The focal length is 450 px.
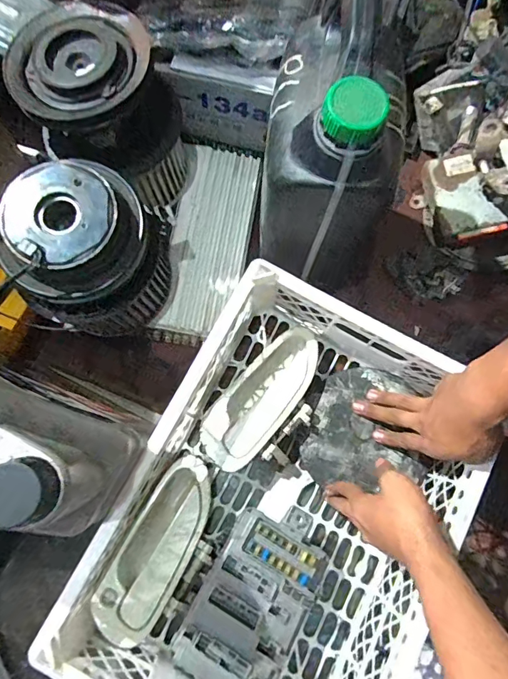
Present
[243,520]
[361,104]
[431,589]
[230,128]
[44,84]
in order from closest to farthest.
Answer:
[361,104]
[431,589]
[44,84]
[243,520]
[230,128]

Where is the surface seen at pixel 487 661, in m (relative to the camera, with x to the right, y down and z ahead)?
(0.150, 0.206, 0.294)

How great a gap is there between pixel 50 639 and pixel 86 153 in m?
0.48

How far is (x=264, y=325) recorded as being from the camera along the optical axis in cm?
59.4

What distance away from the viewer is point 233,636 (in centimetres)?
46.7

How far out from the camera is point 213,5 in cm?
47.6

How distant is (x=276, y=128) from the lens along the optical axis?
0.40m

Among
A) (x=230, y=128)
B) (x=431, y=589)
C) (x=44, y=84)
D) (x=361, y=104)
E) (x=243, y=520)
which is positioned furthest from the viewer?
(x=230, y=128)

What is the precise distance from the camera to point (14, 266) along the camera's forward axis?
1.331ft

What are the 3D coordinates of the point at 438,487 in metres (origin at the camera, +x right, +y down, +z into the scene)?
(0.205, 0.163, 0.506)

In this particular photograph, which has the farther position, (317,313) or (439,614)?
(317,313)

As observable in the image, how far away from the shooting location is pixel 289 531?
19.89 inches

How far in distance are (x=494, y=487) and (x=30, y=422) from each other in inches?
21.70

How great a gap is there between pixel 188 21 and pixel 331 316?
1.155 feet

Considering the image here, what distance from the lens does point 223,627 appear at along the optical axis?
0.47 m

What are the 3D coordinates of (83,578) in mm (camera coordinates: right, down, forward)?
(-159, 223, 429)

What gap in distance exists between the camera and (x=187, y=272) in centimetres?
58.0

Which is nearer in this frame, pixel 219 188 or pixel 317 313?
pixel 317 313

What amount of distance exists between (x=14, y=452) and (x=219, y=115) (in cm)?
46.4

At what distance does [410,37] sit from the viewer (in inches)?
25.21

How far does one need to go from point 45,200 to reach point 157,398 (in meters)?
0.29

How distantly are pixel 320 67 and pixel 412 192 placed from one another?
330mm

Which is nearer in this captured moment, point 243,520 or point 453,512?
point 453,512
